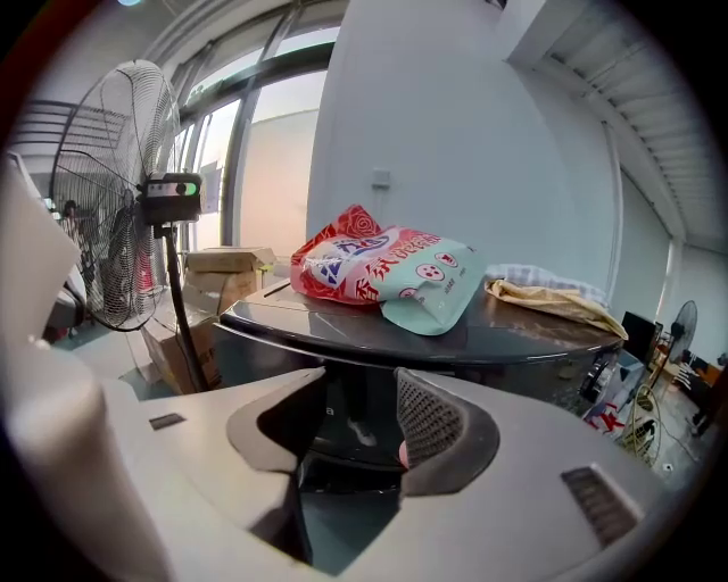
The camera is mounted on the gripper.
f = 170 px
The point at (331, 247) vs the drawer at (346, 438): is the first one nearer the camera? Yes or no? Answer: No
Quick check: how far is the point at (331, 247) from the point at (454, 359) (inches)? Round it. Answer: 8 inches
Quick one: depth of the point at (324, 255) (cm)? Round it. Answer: 22 centimetres
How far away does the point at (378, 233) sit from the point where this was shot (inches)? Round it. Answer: 13 inches
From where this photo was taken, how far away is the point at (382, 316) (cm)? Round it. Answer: 17 centimetres
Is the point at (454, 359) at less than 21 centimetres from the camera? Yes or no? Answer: Yes
